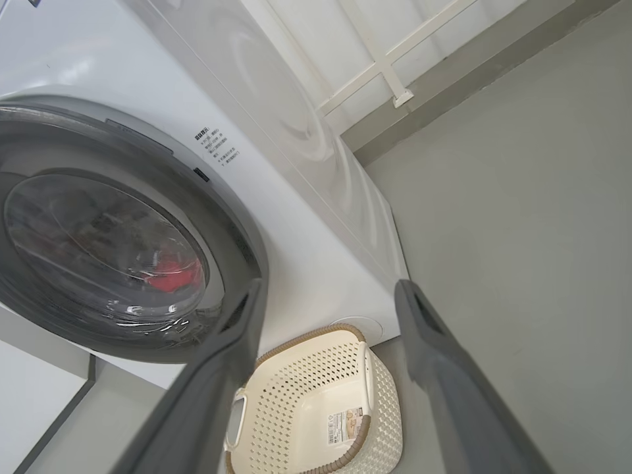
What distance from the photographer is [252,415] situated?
1.853 ft

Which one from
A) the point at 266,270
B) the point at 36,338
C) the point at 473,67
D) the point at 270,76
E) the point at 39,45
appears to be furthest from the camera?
the point at 36,338

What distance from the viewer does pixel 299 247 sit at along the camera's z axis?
449 millimetres

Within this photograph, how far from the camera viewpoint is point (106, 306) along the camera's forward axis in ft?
1.849

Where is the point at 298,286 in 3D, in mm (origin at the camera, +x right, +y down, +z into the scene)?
(-28, 77, 497)

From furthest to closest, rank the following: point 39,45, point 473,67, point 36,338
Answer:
point 36,338
point 473,67
point 39,45

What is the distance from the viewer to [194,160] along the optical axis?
0.366 metres

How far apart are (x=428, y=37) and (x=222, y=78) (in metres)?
1.074

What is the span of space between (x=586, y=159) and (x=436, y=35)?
2.656ft

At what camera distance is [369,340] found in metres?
0.580

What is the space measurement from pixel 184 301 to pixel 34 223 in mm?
237

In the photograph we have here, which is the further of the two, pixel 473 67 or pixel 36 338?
pixel 36 338

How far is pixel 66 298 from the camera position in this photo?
53.5cm

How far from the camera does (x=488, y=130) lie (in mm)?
859

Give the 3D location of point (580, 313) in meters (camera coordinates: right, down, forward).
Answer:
(0.369, 0.106, 0.430)

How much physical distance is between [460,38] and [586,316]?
3.651 ft

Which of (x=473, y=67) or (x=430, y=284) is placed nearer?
(x=430, y=284)

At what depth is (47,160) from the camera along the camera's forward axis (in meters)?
0.359

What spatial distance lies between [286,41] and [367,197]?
2.506 feet

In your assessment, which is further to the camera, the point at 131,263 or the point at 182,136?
the point at 131,263

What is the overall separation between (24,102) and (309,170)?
0.317 m

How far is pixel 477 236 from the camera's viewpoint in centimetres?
64.5

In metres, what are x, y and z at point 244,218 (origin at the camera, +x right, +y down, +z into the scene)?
(-0.088, -0.022, 0.399)
